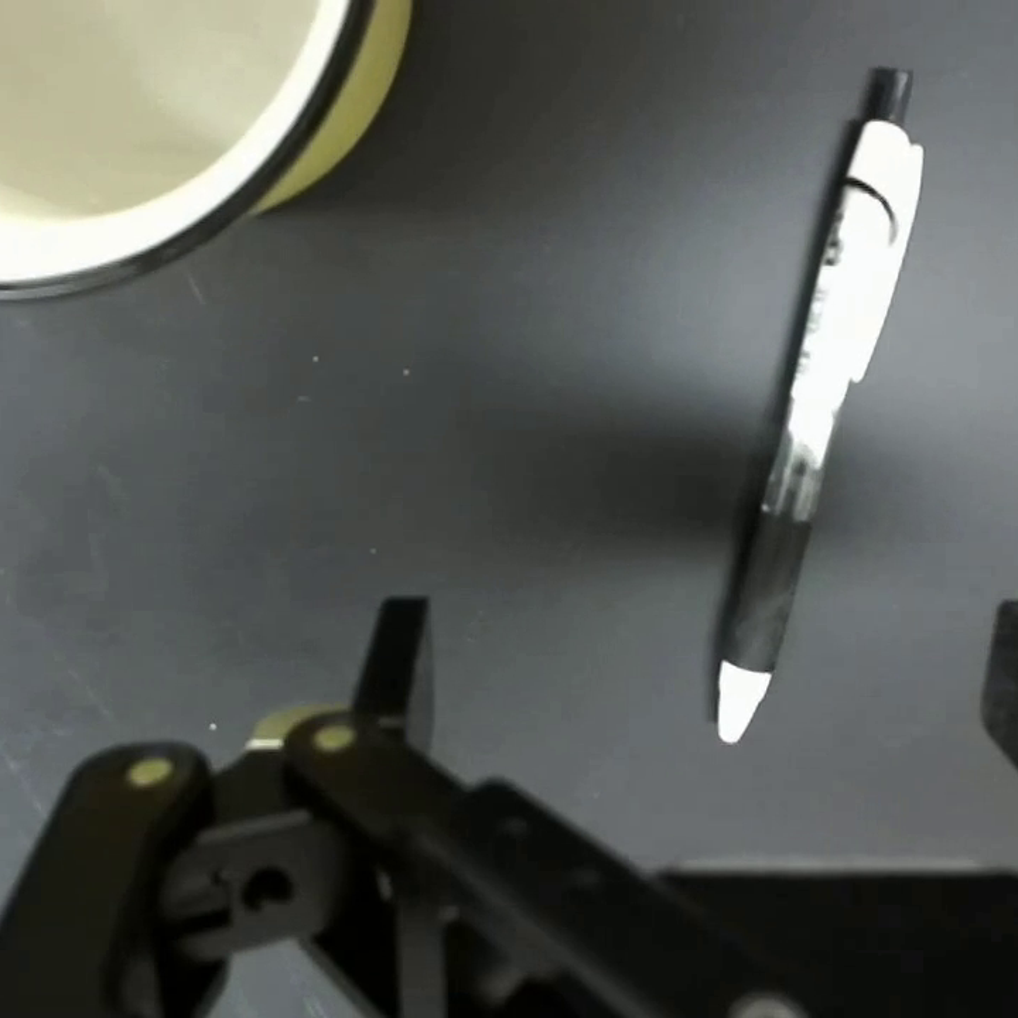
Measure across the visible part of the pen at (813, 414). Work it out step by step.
Real size: about 14.1 cm
Endpoints: (718, 733), (910, 93)
Size in pixels = sqrt((910 - 718)^2 + (733 - 93)^2) = 668 px
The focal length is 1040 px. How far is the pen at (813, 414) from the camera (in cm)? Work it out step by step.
Depth = focal length * real size / size in pixels = 1040 * 14.1 / 668 = 22.0 cm
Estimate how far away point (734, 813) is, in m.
0.252
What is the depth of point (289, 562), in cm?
22.7
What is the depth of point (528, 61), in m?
0.197
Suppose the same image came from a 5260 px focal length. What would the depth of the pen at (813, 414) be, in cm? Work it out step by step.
Depth = focal length * real size / size in pixels = 5260 * 14.1 / 668 = 111.0 cm
